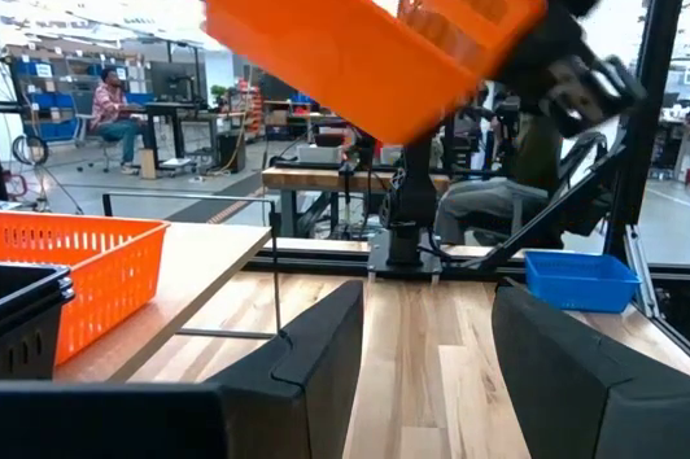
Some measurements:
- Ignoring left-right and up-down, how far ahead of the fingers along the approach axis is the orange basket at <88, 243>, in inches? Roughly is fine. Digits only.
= 8
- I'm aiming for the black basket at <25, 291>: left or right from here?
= left
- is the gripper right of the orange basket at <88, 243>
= Yes
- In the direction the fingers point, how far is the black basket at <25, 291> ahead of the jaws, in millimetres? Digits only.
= 60
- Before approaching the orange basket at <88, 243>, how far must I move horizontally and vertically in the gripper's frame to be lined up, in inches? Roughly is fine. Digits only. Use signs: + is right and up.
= [-10, -3]
